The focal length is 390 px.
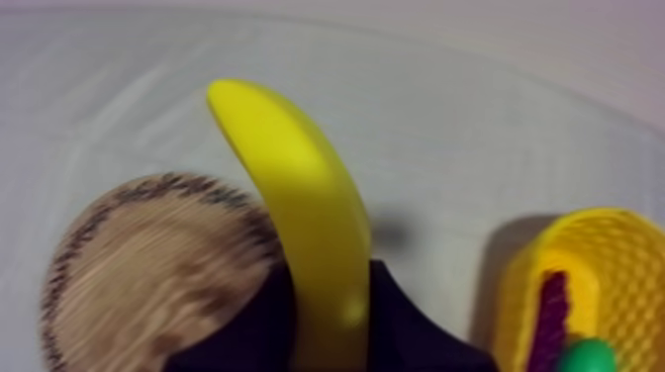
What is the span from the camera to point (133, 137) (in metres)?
0.372

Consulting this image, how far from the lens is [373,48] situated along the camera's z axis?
412 millimetres

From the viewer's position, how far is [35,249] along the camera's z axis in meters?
0.327

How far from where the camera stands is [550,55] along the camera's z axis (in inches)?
14.58

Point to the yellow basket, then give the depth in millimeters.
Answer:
(604,223), 273 millimeters

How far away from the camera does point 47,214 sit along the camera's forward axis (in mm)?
341

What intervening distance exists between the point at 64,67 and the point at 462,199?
0.524 meters

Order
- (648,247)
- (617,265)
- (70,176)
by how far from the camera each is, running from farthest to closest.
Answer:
1. (70,176)
2. (617,265)
3. (648,247)

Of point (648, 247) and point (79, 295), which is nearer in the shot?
point (648, 247)

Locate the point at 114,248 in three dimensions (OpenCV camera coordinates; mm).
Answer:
(-226, 61, 328)

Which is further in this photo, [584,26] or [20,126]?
[20,126]

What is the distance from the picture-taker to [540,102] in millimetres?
402

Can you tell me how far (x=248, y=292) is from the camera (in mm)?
322

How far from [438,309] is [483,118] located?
0.205 meters

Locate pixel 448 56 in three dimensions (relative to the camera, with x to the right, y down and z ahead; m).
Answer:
(0.121, -0.150, 0.413)

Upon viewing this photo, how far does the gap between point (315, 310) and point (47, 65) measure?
0.548 metres

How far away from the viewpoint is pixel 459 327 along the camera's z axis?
0.322 metres

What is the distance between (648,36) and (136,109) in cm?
56.6

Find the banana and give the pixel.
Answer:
(296, 188)
